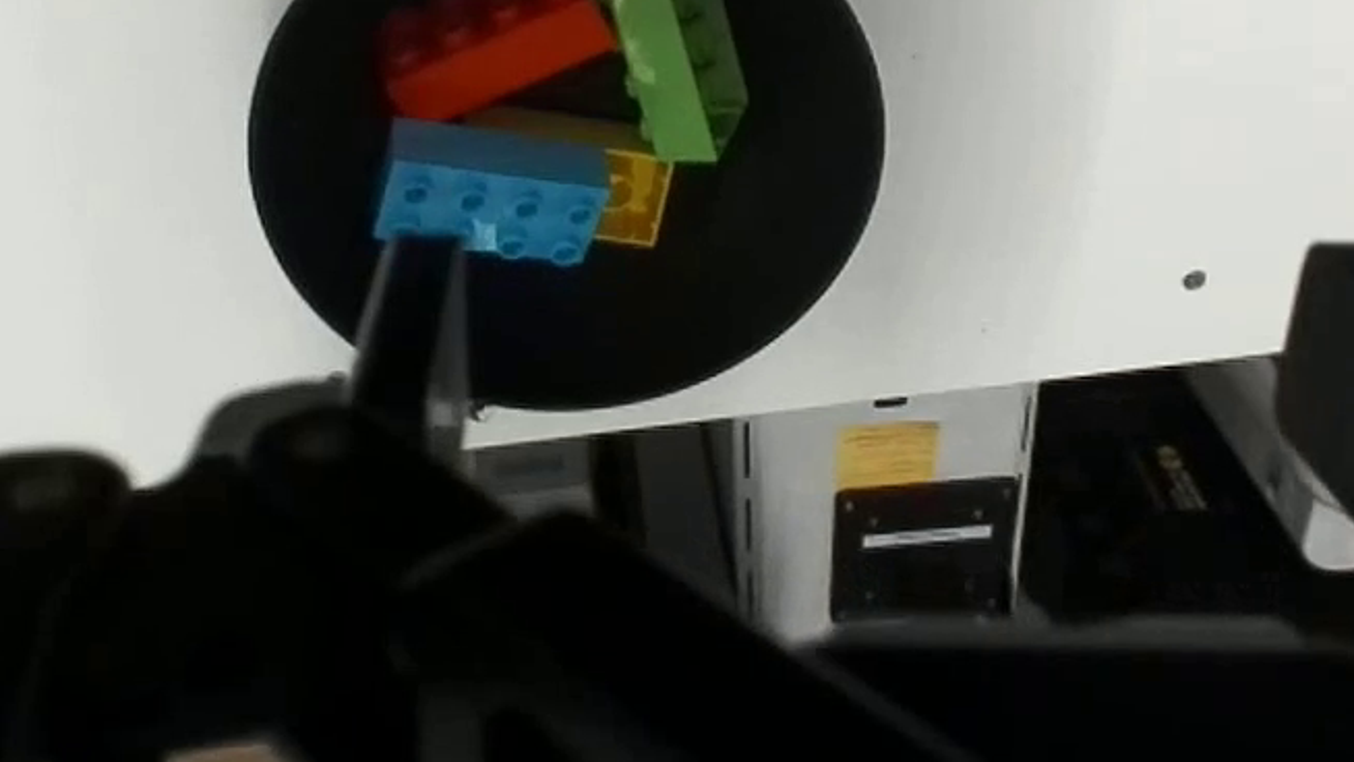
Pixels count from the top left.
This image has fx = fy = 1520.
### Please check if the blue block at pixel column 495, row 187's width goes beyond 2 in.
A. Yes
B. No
B

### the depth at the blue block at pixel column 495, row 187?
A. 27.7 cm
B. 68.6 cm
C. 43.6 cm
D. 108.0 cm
C

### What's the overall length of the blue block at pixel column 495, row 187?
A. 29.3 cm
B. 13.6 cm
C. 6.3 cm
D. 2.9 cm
C

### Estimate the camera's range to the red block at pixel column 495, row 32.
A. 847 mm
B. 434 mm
B

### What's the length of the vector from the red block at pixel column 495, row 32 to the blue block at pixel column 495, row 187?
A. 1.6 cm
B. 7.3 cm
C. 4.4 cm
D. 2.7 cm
C

